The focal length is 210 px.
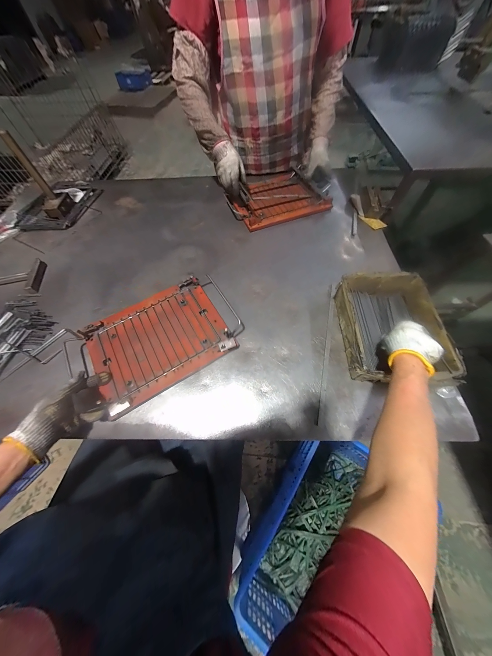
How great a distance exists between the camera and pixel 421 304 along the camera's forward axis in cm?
46.6

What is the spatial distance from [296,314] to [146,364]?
373mm

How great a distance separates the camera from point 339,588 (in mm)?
153

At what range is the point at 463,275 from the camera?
1.195 meters

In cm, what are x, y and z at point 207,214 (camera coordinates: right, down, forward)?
(-13.3, -39.5, 73.5)

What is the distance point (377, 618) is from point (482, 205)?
5.850 feet

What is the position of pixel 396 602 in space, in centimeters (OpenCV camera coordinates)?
(10.5, 19.2, 14.7)

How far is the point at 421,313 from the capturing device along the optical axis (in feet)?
1.512

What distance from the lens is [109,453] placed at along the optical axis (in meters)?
0.524

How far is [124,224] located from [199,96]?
1.495ft

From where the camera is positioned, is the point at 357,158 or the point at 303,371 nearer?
the point at 303,371

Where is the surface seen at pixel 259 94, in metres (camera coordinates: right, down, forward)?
(0.038, -0.682, 0.615)

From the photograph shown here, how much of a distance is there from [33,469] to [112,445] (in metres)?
0.821

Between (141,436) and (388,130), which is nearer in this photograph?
(141,436)

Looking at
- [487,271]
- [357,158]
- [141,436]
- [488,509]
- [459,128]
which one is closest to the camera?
[141,436]

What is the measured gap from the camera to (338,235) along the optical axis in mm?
657

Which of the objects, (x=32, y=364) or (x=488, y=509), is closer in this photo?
(x=32, y=364)

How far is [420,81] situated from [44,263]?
1.594m

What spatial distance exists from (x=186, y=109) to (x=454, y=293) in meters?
1.566

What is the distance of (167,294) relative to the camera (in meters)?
0.557

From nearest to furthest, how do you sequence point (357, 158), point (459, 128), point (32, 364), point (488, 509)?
point (32, 364) → point (459, 128) → point (488, 509) → point (357, 158)

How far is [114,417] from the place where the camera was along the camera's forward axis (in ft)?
1.376

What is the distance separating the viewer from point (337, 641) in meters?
0.128
